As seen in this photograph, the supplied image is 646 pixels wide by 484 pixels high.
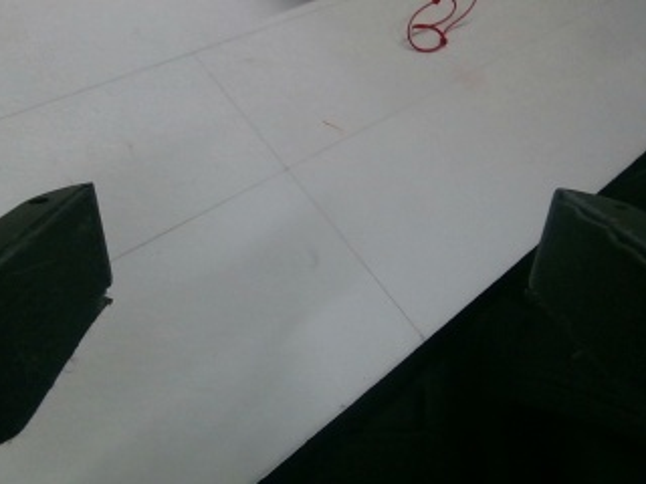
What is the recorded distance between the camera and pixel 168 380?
168 millimetres

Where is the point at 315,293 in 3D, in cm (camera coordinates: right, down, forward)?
(-0.4, 2.3, 20.1)

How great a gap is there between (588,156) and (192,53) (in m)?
0.255

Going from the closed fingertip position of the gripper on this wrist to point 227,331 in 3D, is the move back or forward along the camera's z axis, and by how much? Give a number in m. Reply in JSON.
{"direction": "forward", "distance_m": 0.074}

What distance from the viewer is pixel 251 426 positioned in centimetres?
16.8

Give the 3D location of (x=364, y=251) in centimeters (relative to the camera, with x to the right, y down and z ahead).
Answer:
(2.0, 0.4, 21.7)

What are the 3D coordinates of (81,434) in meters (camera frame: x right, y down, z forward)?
(-0.087, 0.070, 0.151)

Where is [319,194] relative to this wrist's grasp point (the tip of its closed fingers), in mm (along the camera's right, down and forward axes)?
(1, -20, 117)

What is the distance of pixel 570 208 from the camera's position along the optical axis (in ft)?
0.277

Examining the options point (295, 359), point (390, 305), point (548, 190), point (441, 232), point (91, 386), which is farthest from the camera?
point (548, 190)

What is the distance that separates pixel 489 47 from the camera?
1.043ft

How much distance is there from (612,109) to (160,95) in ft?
1.005

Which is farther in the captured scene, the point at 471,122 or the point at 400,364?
the point at 471,122

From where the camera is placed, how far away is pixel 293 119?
0.793ft

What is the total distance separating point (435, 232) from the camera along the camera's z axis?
0.234m

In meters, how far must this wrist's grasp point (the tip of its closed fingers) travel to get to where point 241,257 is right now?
0.098

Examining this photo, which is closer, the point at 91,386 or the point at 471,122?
the point at 91,386

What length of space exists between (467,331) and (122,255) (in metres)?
0.165

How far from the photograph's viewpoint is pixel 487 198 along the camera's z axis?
25.4cm

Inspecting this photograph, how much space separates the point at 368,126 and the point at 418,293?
10.2cm

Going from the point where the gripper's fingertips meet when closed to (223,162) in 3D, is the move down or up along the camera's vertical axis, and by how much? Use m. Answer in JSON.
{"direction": "up", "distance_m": 0.036}

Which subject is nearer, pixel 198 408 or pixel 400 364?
pixel 198 408

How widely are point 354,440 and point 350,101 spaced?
0.182 meters

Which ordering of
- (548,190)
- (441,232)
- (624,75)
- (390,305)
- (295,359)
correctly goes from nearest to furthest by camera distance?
(295,359)
(390,305)
(441,232)
(548,190)
(624,75)

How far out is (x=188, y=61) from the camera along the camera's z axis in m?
0.241

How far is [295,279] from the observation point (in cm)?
20.1

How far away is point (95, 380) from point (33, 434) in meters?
0.026
